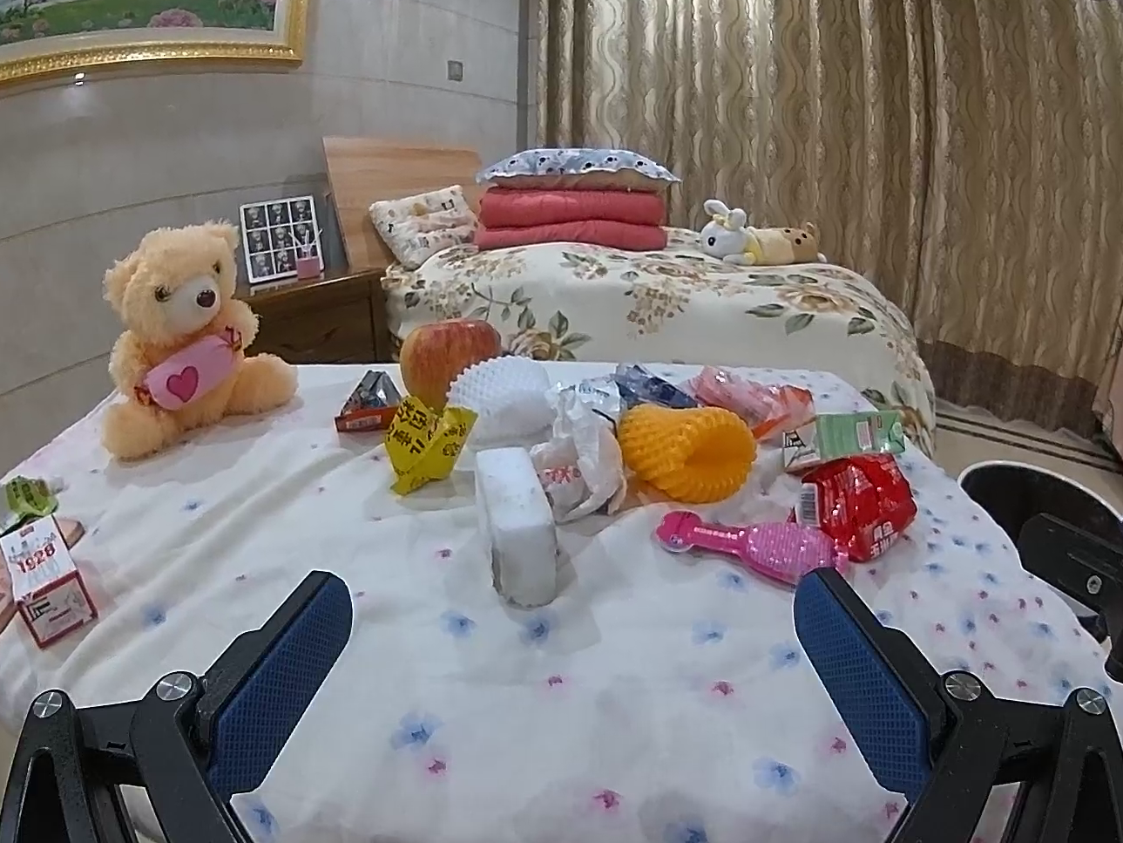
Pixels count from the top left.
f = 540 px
Considering only the white foam block at (517, 535) and the teddy bear at (186, 335), is the teddy bear at (186, 335) in the foreground or the background?
A. the background
B. the foreground
Answer: A.
Suppose the camera were aimed squarely at the teddy bear at (186, 335). Which way, right or left, should it pan to center the crumpled white wrapper at (583, 461)?
A. right
B. left
Answer: A.
Is the teddy bear at (186, 335) lost if only the left half of the frame is kept?
A. no
B. yes
Answer: A.
At a constant speed, which of the teddy bear at (186, 335) or the white foam block at (517, 535) would the camera reach sooner if heading straight for it?
A. the teddy bear
B. the white foam block
Answer: B.
